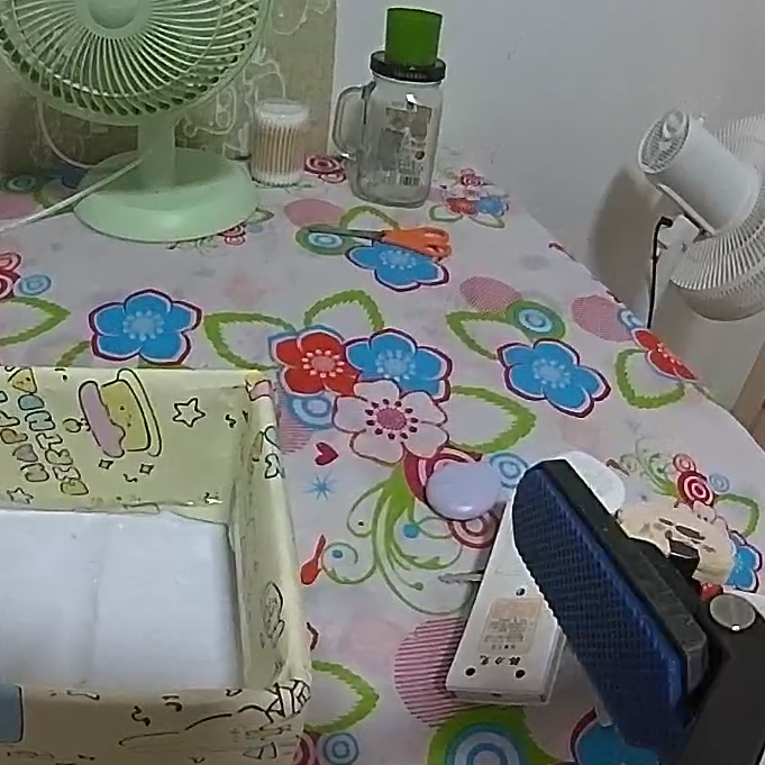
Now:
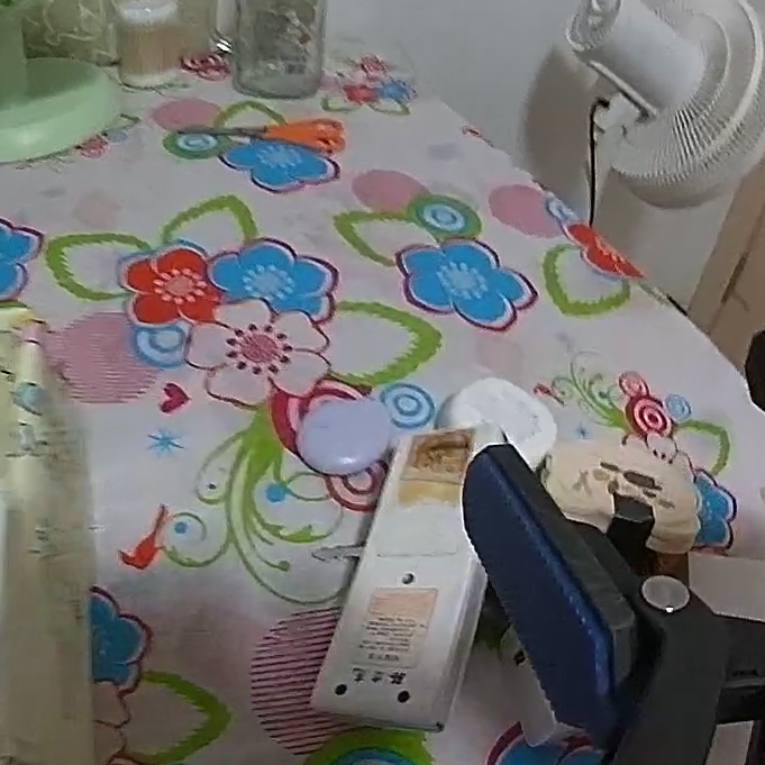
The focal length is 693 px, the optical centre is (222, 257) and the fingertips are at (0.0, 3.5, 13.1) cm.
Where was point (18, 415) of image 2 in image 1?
[265, 450]
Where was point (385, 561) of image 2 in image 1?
[502, 579]
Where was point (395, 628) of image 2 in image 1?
[512, 626]
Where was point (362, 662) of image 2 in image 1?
[486, 651]
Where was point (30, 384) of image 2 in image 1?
[270, 428]
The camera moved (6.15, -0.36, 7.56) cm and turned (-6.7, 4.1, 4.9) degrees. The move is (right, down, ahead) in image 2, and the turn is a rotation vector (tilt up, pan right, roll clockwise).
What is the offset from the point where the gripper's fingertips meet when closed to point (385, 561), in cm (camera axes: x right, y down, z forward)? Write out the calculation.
Same point in image 1: (502, 579)
Lens distortion: too large to triangulate
Estimated depth ~ 22.5 cm
Right of the camera ~ 5.8 cm
Down from the camera ~ 10.8 cm
Offset = (right, down, depth) - fingertips = (5.8, 10.8, 22.5) - (0.0, 3.5, 13.1) = (5.8, 7.3, 9.4) cm
Between the fingers? no
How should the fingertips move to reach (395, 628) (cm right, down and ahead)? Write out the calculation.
Same point in image 1: (512, 626)
Lens distortion: too large to triangulate
Estimated depth ~ 19.9 cm
Right of the camera ~ 5.7 cm
Down from the camera ~ 12.2 cm
Offset = (right, down, depth) - fingertips = (5.7, 12.2, 19.9) - (0.0, 3.5, 13.1) = (5.7, 8.7, 6.8) cm
Between the fingers? no
